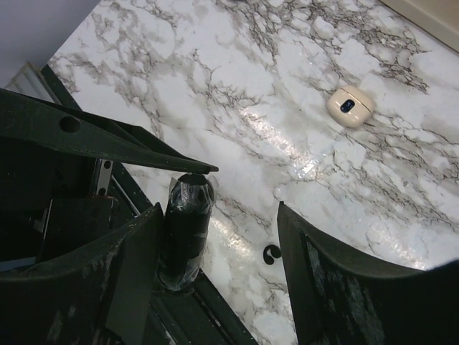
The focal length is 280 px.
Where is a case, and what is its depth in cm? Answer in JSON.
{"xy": [348, 109], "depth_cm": 35.3}
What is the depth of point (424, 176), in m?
0.34
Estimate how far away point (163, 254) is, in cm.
14.9
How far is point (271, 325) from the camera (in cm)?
36.2
